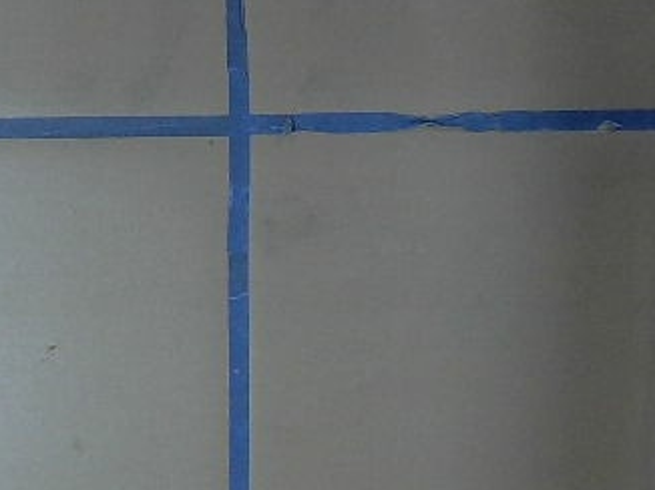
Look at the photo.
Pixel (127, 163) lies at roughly 0.443 metres from the camera.
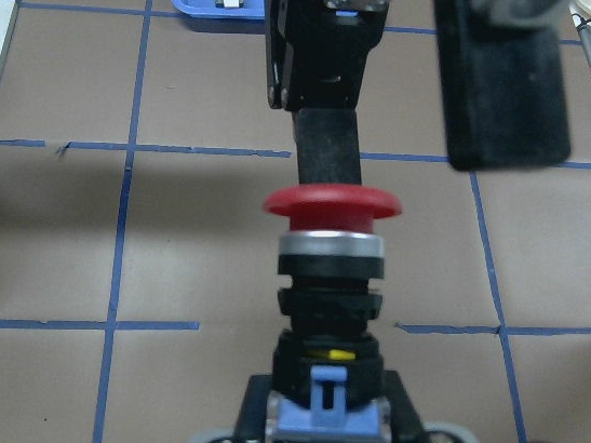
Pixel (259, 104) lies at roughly 0.725 metres from the camera.
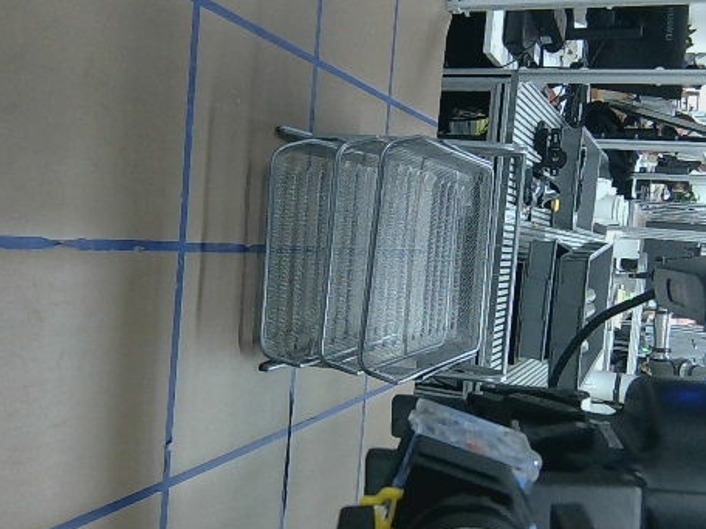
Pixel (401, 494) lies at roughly 0.163 metres from the camera.
